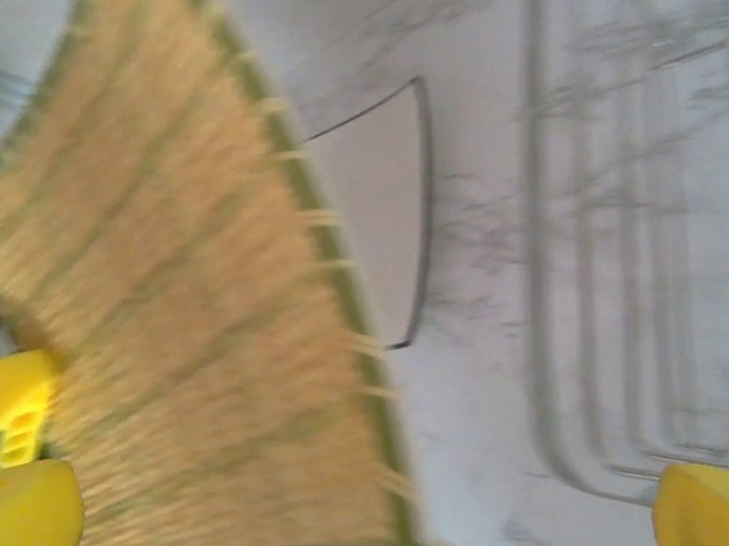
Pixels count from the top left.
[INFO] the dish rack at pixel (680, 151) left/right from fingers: 17.0 centimeters to the right
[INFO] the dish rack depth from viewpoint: 31.5 centimeters
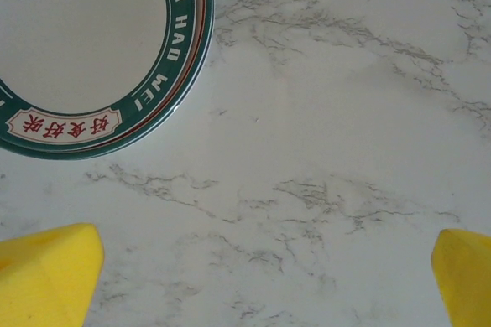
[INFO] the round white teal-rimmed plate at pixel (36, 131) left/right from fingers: 15.4 centimeters to the left
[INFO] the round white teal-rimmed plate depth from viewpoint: 21.5 centimeters
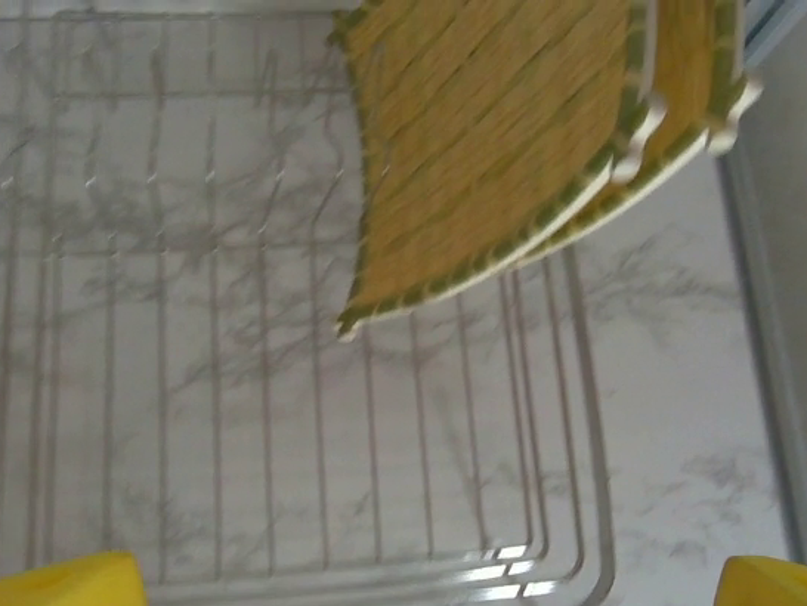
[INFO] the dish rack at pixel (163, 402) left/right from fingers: 16.8 centimeters to the left
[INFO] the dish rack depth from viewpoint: 36.1 centimeters
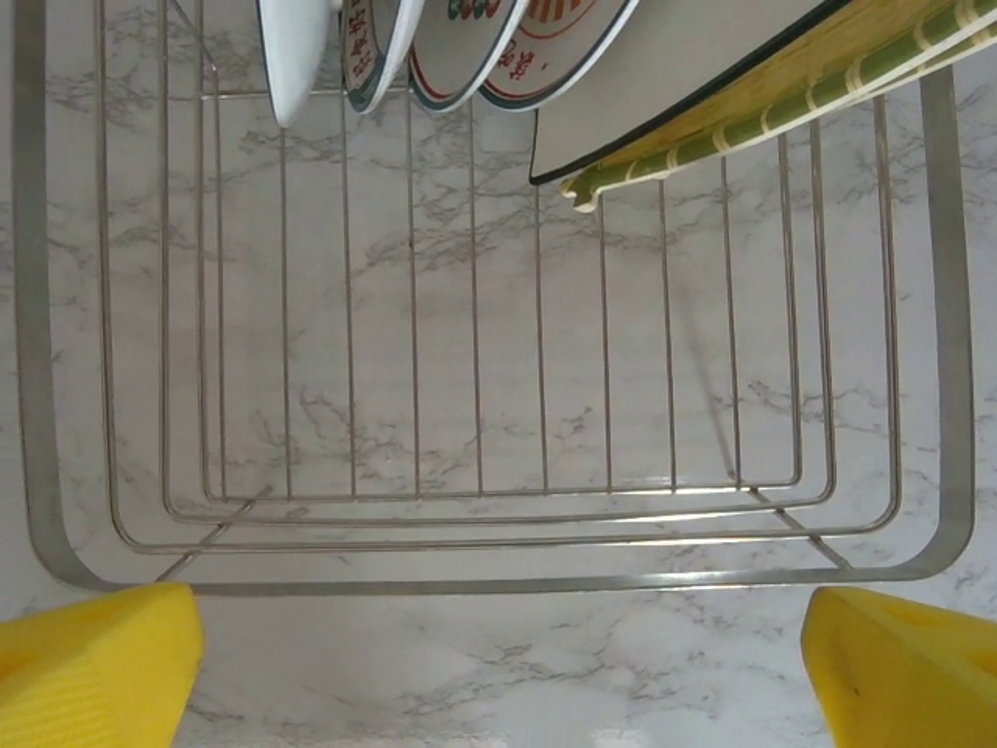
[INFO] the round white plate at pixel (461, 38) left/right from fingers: 1.8 centimeters to the left
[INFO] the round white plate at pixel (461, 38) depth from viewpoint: 25.4 centimeters
